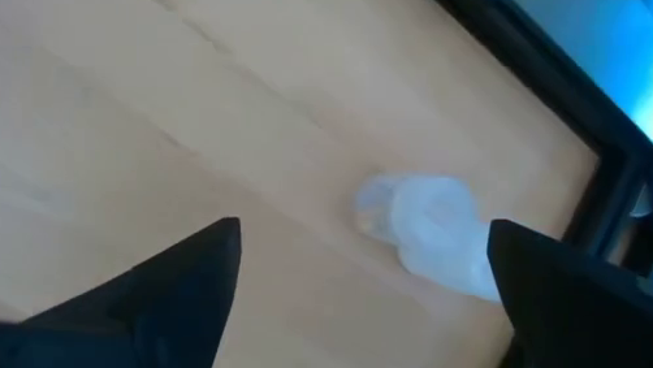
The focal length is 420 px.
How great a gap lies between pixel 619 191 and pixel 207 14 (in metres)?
0.27

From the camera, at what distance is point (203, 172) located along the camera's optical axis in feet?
0.65

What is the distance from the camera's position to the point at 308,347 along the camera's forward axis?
0.21 meters

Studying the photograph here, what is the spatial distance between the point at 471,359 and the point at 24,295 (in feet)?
0.76

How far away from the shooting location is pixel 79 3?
0.18 m

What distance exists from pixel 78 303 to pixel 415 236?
140mm

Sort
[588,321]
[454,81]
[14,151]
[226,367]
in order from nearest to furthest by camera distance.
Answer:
1. [588,321]
2. [14,151]
3. [226,367]
4. [454,81]

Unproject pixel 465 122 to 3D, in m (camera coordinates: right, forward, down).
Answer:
(0.081, 0.248, -0.036)

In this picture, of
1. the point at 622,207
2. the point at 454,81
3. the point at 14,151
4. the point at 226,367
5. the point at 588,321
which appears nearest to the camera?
the point at 588,321

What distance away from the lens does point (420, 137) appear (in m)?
0.24

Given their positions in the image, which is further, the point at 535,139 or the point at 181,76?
the point at 535,139

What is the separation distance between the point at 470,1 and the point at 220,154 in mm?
158

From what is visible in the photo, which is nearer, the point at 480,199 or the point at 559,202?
the point at 480,199

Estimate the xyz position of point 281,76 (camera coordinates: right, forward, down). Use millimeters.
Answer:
(-23, 211, -54)

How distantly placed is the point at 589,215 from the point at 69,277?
0.963ft

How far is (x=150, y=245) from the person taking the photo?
7.49 inches

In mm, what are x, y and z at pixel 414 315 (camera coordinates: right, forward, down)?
(49, 236, 73)

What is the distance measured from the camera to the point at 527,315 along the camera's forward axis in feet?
0.30

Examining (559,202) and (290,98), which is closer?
(290,98)

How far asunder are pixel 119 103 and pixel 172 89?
2.4 centimetres

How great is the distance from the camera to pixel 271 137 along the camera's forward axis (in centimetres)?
20.9

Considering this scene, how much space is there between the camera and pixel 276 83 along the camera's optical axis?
0.691 ft

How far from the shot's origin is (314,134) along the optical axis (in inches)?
8.55
